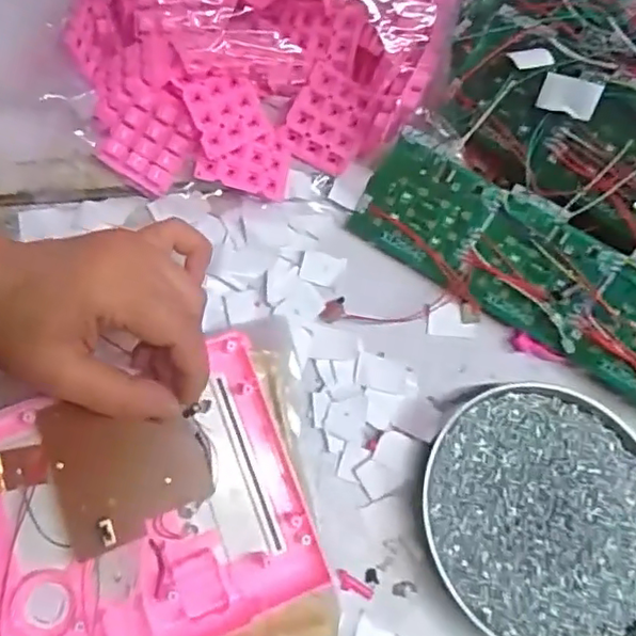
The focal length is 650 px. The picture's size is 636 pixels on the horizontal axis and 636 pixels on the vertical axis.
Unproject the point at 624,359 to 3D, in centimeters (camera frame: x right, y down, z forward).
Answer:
(17.2, 1.9, 40.8)

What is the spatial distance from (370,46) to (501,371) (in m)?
0.215

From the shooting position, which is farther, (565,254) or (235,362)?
(565,254)

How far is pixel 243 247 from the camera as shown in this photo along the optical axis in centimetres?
40.2

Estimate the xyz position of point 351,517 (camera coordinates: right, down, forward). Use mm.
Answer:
(15, 110, 392)

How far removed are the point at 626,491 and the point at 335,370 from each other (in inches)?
6.61

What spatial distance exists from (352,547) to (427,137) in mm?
242

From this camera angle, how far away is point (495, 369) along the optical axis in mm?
428

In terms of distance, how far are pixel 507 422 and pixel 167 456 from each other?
199mm

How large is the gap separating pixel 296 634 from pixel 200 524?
0.067m

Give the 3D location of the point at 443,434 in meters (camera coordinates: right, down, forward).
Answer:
(0.066, 0.062, 0.386)

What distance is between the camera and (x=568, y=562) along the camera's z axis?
14.96 inches

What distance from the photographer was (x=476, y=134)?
0.410 m

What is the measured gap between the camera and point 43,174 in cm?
38.2

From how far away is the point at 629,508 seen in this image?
0.396 meters

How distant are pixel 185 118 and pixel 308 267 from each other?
0.401ft

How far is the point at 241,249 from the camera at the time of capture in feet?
1.313

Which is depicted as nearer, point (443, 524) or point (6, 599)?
point (6, 599)

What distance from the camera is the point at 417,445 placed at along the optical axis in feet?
1.291

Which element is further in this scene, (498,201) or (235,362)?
(498,201)

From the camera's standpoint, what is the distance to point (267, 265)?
406mm
